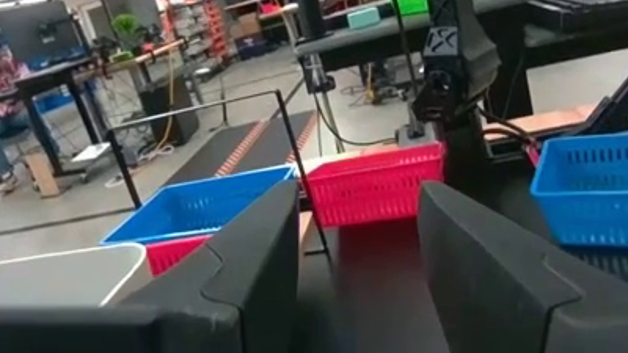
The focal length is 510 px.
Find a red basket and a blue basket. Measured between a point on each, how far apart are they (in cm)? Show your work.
Red basket: at (366, 185), depth ≈ 54.2 cm
Blue basket: at (189, 209), depth ≈ 55.7 cm
Offset across the image ≈ 19.5 cm
Depth offset = 55.7 − 54.2 = 1.5 cm
Total distance = √(offset across the image² + depth offset²) = √(19.5² + 1.5²) = 19.6 cm
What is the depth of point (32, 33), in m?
3.523
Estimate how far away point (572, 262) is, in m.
0.069
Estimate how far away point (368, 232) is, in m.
0.543
